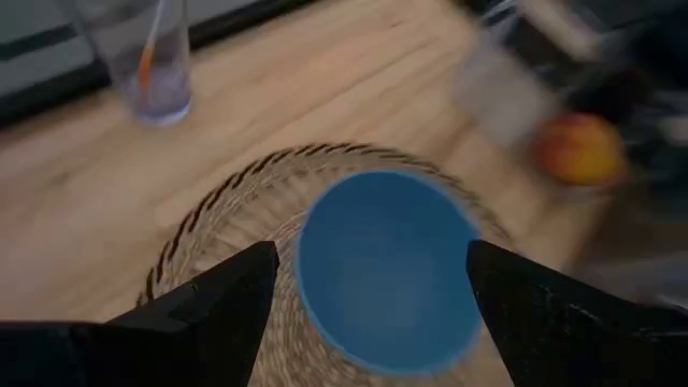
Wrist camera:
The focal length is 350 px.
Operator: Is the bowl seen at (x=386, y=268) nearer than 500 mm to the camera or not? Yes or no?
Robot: yes
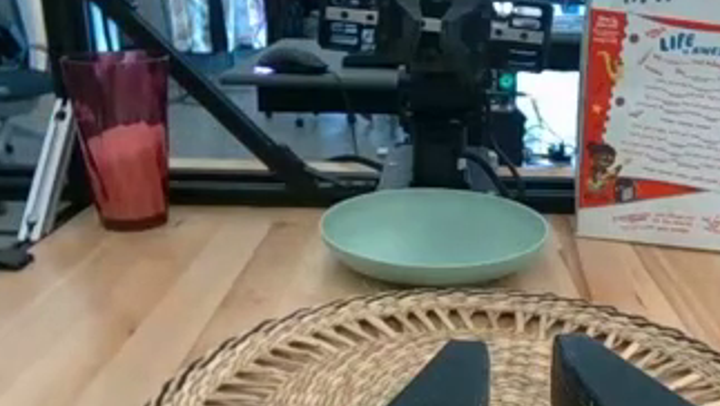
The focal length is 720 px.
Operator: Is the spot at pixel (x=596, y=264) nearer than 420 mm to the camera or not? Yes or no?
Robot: no
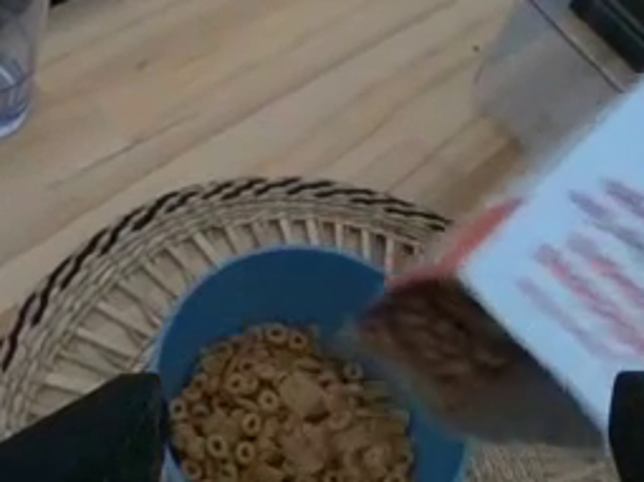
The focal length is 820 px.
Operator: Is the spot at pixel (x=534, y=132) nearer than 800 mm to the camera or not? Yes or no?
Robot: yes
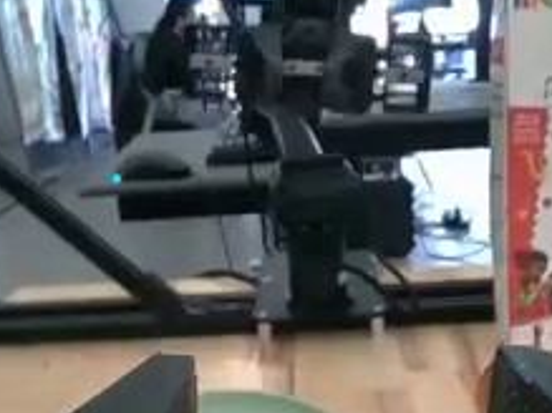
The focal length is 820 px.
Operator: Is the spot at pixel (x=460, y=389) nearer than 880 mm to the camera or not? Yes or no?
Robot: yes
